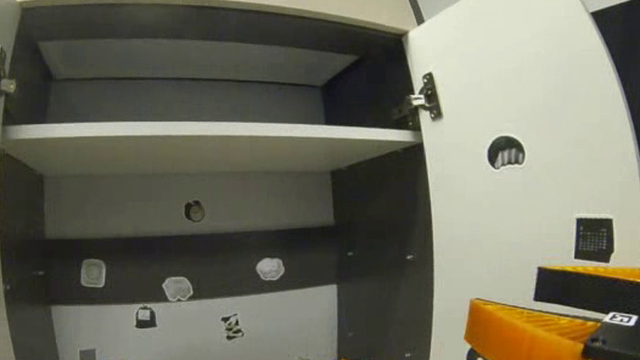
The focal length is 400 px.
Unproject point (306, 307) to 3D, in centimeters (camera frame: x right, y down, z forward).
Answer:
(-1.8, 25.9, 66.9)

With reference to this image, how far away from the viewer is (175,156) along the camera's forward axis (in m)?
0.452

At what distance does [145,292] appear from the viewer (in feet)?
1.802

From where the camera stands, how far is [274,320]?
640 mm

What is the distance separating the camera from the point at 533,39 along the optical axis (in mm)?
321

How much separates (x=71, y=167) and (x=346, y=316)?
533 millimetres

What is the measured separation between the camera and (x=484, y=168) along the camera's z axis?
395 mm

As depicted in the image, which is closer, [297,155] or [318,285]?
[297,155]

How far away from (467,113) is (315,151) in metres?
0.203

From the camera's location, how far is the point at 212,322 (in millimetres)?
591

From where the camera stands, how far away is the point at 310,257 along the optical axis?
2.238 ft

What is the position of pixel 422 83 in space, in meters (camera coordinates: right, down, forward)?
(0.135, -0.138, 0.472)

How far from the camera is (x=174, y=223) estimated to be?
0.585 m

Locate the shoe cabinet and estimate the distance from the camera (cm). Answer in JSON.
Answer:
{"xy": [194, 142], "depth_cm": 38.5}

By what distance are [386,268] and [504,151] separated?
27.6 cm

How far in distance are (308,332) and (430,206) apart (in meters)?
0.370

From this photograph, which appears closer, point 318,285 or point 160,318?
point 160,318
